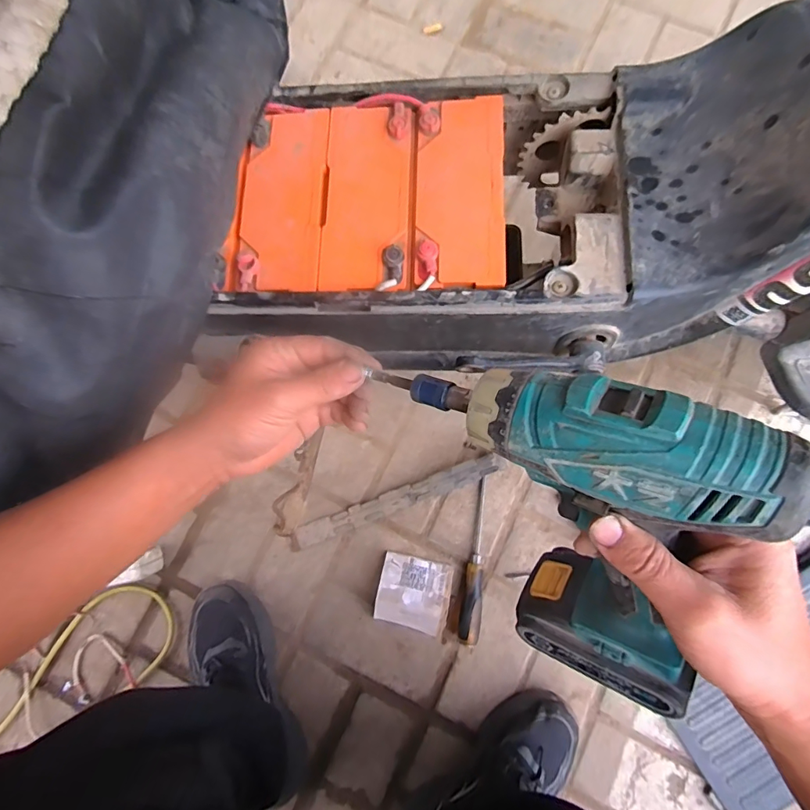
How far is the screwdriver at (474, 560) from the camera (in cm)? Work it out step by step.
Edges: (485, 478), (463, 644)
Real size across the view ≈ 23.2 cm
Apparent size = √((485 - 463)² + (644 - 478)²) = 167 px
Focal length ≈ 450 px
Depth = focal length × real size / apparent size = 450 × 23.2 / 167 = 62.5 cm
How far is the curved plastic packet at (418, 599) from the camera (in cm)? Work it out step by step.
Edges: (422, 559), (406, 628)
Real size across the view ≈ 9.7 cm
Apparent size = √((422 - 406)² + (628 - 559)²) = 71 px
Depth = focal length × real size / apparent size = 450 × 9.7 / 71 = 61.5 cm
